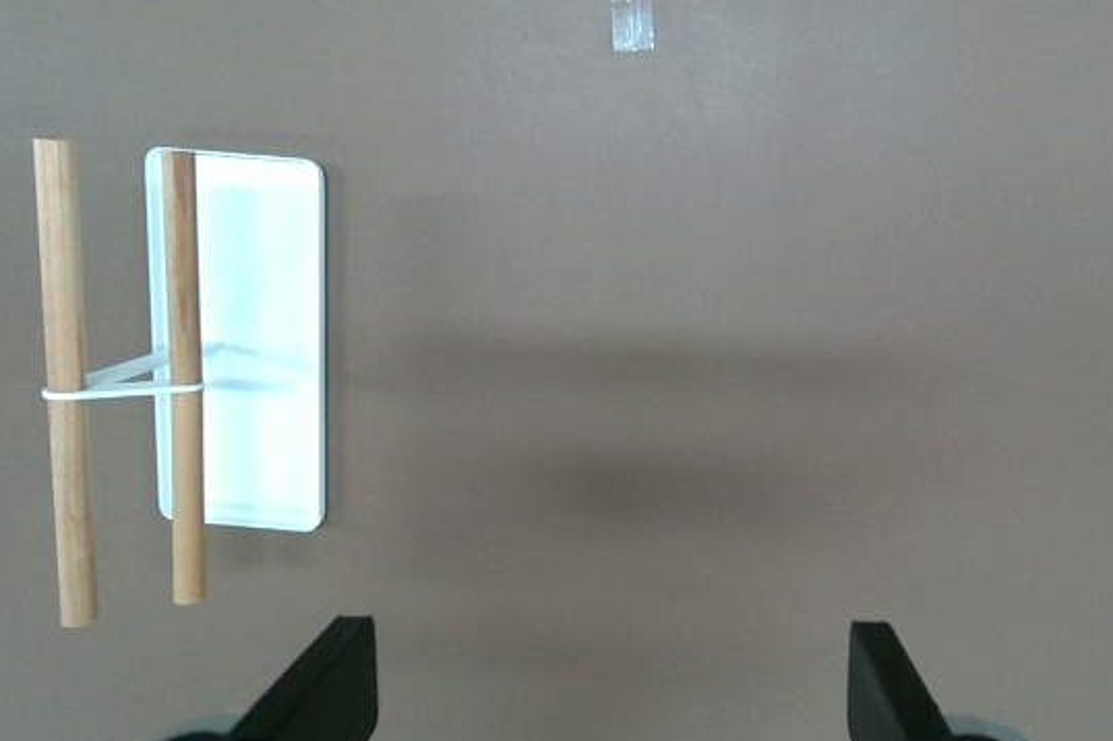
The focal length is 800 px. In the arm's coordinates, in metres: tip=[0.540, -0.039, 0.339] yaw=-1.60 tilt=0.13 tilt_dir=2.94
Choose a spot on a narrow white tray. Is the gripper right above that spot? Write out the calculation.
Narrow white tray: at (257, 201)
Going straight down, the gripper lands at: (662, 315)
Gap right in the image: about -0.248 m
Gap up in the image: about 0.077 m
Image right, in the arm's axes = (cos(yaw), sin(yaw)) = (cos(-1.60), sin(-1.60)) = (-0.029, -1.000)
Image up, in the arm's axes = (-sin(yaw), cos(yaw)) = (1.000, -0.029)
Move = gap right * image right + gap up * image up = -0.248 * (-0.029, -1.000) + 0.077 * (1.000, -0.029) = (0.084, 0.246) m
New position = tip + move = (0.540, -0.039) + (0.084, 0.246) = (0.624, 0.207) m
Length of the move = sqrt(0.084^2 + 0.246^2) = 0.260 m
Lined up (within 0.02 m)? 0.260 >= 0.02, so no
